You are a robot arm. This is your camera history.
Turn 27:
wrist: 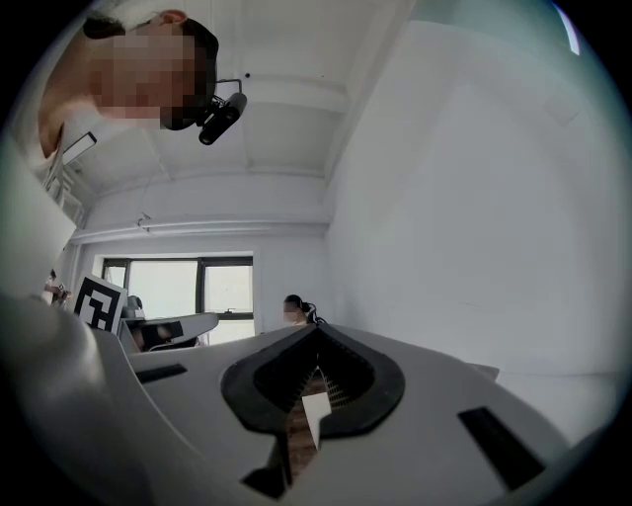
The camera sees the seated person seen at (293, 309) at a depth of 1.4 meters.
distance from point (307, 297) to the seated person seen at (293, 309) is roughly 0.6 meters
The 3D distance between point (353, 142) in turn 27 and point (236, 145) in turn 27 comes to 1.8 meters.
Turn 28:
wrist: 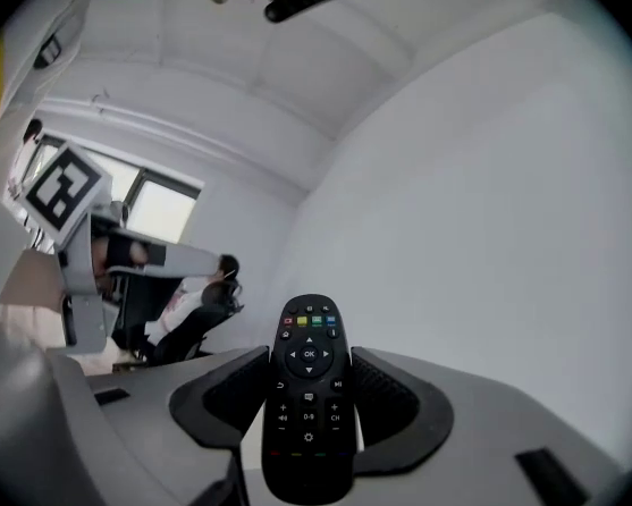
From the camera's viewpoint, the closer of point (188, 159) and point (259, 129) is point (188, 159).
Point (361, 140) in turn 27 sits 1.1 meters from the camera.
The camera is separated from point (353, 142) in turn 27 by 1.2 meters.
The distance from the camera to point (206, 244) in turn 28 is 1.5 meters.
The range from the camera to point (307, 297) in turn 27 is 1.9 meters.
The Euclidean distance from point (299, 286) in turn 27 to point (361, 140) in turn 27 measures 1.8 meters.
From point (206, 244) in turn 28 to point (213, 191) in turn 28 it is 0.6 meters.
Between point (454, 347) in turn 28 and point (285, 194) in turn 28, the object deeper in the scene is point (285, 194) in turn 28.
